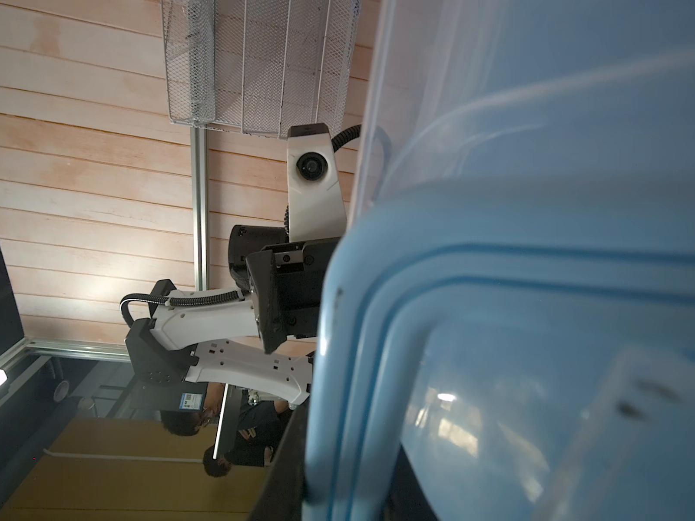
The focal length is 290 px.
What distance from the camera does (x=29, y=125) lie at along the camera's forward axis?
0.592 m

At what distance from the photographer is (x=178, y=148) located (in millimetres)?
636

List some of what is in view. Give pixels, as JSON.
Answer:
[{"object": "handle", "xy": [522, 252]}]

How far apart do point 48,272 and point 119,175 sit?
1.069 ft

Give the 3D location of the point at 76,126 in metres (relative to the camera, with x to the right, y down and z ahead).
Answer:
(-0.596, -0.277, 0.602)

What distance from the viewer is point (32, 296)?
2.375 ft

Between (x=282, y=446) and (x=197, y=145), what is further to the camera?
(x=197, y=145)

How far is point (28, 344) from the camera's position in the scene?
0.763 m

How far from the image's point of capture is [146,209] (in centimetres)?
68.1

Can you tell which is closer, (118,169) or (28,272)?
(118,169)

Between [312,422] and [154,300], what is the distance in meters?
0.412

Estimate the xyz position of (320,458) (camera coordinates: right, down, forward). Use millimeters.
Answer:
(-6, 41, 65)

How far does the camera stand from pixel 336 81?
52.6 centimetres

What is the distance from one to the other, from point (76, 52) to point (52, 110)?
0.431ft

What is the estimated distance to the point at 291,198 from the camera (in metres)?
0.218

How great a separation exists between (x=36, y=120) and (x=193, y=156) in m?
0.339

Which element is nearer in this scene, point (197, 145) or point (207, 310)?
point (207, 310)

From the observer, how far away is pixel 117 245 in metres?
0.703
